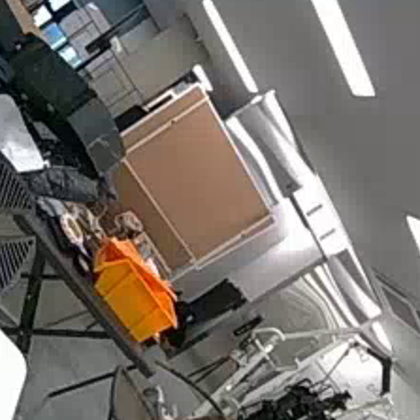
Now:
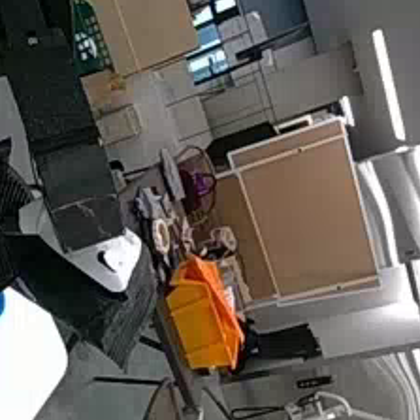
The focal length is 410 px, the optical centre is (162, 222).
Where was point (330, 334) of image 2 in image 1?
[248, 280]
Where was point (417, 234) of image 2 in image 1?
[290, 169]
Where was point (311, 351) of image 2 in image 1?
[237, 300]
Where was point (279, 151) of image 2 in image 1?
[155, 127]
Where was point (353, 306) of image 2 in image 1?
[259, 248]
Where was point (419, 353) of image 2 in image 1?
[320, 269]
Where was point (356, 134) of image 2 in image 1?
[217, 96]
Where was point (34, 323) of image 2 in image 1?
out of view
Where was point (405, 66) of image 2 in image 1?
[238, 26]
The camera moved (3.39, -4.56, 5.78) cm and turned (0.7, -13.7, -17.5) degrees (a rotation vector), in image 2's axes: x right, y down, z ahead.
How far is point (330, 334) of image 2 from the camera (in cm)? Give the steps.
Match in image 1: (248, 280)
Lens distortion: small
Without the rotation = (248, 280) rotated by (-0.7, 13.7, 17.5) degrees = (332, 331)
Disparity in y = 331 - 334 = -3 px, too small to triangulate
Depth ≈ 503.1 cm
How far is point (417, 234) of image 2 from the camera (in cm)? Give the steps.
Match in image 1: (290, 169)
Lens distortion: small
Without the rotation = (290, 169) rotated by (-0.7, 13.7, 17.5) degrees = (418, 230)
Disparity in y = 230 - 234 = -4 px, too small to triangulate
Depth ≈ 407.4 cm
